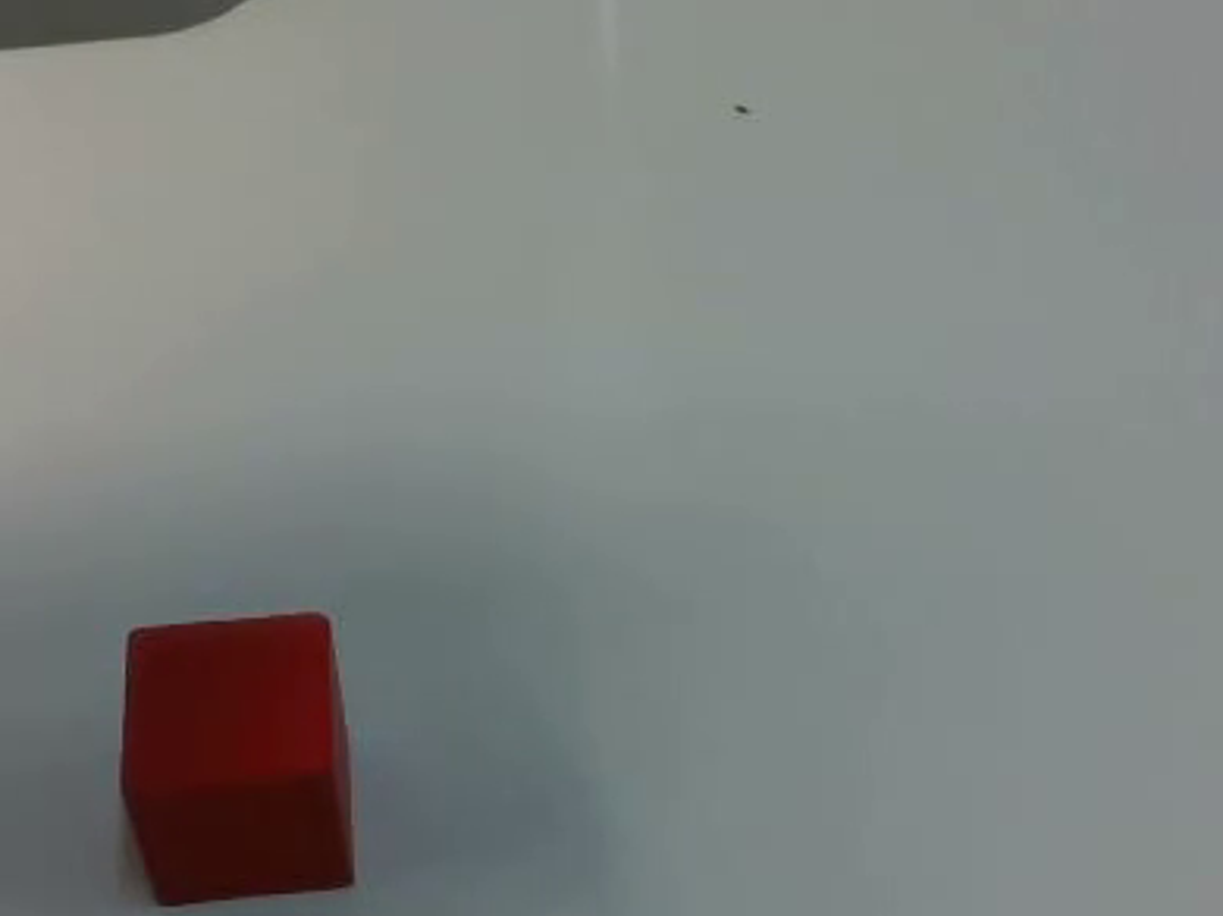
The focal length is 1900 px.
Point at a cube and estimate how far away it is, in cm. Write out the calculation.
Position in the image: (233, 779)
Opposite edges: (223, 624), (245, 896)
Size in pixels = sqrt((245 - 223)^2 + (896 - 624)^2) = 273 px
Real size: about 6.6 cm
Distance from the camera = focal length * real size / size in pixels = 1900 * 6.6 / 273 = 45.9 cm
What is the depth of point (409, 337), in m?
0.605
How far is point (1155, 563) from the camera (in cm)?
52.0
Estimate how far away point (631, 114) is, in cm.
67.5
